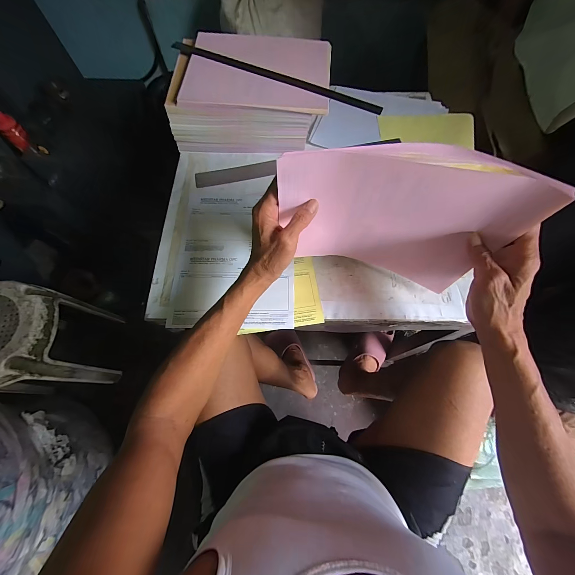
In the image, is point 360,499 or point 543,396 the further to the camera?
point 360,499

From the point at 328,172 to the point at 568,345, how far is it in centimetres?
69.4

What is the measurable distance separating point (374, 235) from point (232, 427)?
0.423 metres

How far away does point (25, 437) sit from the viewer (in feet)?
2.300

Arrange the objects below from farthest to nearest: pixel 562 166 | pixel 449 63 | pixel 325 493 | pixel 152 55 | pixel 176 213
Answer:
pixel 152 55 → pixel 449 63 → pixel 562 166 → pixel 176 213 → pixel 325 493

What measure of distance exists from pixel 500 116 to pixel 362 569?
1.041m

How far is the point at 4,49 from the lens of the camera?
907 mm

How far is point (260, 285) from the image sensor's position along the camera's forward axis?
1.101ft

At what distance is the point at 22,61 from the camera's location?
94.9cm

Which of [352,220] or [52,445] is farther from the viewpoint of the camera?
[52,445]

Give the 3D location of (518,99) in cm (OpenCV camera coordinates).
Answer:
(67.2, -54.7, 74.5)

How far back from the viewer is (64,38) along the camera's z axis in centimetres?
111.1

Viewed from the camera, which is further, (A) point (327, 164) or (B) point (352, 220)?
(B) point (352, 220)

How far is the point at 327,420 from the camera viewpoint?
41.93 inches

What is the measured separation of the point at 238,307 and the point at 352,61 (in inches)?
59.29

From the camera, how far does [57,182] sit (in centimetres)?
108.7

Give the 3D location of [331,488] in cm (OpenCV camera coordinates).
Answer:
(5.8, 26.3, 33.5)

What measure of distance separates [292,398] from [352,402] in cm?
25.4

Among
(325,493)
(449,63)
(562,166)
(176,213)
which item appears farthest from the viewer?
(449,63)

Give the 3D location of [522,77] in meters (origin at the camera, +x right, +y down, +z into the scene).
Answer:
(0.699, -0.624, 0.763)

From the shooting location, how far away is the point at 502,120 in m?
0.723

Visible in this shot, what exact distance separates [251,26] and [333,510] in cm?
133.8

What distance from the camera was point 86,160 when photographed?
111.9cm
